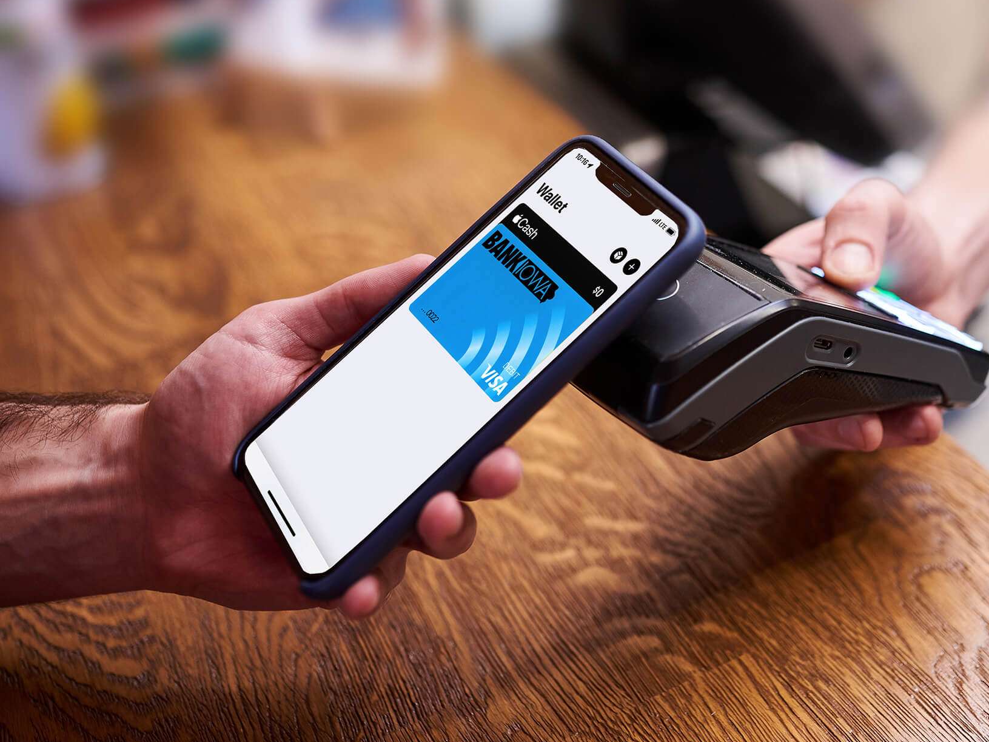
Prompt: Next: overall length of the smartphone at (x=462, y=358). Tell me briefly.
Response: Roughly 14.1 centimetres.

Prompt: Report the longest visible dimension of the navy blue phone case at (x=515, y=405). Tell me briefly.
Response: About 14.0 centimetres, I think.

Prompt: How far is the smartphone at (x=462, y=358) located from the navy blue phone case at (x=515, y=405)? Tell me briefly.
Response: Somewhere around 2.5 centimetres.

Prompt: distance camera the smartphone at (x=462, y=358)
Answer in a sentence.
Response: That's 37.4 centimetres.

